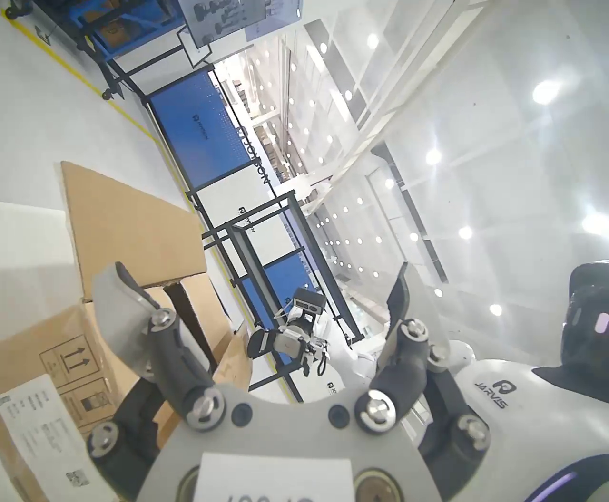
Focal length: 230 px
Looking through the camera, the cardboard box near <47, 352> is about 0.18 meters away.
The scene depth at the point at <240, 278> is 3.19 meters.
The picture puts the point at <200, 76> at a depth of 2.98 meters.
The distance from the camera to the point at <104, 233> is 0.21 meters.
The cardboard box near <47, 352> lies at a distance from the point at <370, 21> of about 5.92 meters.
Taking the point at <370, 21> as the reference, the point at <279, 162> is farther away by 2.49 meters.
Measured point to point, the point at <104, 233> and the point at <390, 210> are 6.26 meters apart.
The distance separating the point at <119, 125> and the point at <240, 278> is roughly 2.14 meters.
